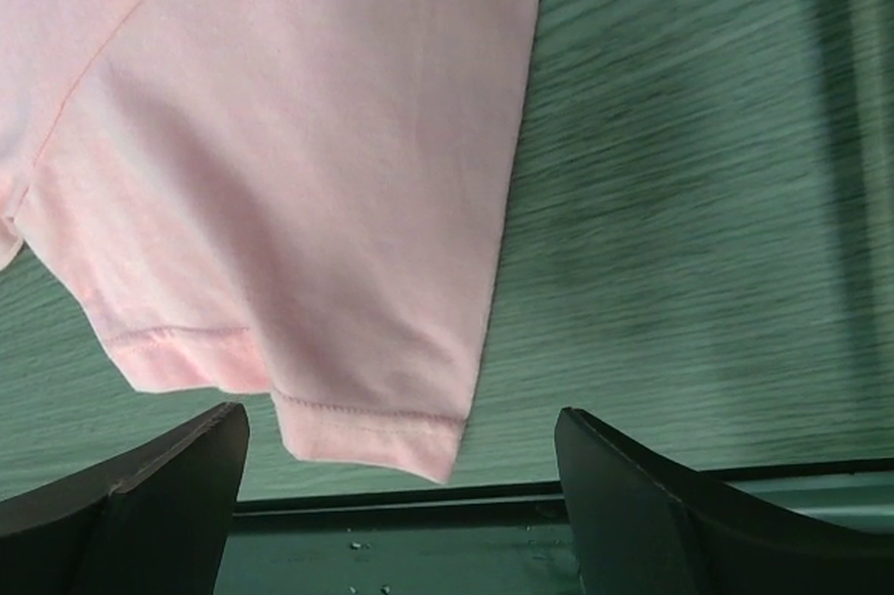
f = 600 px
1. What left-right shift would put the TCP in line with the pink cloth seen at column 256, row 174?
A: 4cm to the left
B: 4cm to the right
A: 4cm to the left
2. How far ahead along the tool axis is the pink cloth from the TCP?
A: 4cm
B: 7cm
B: 7cm
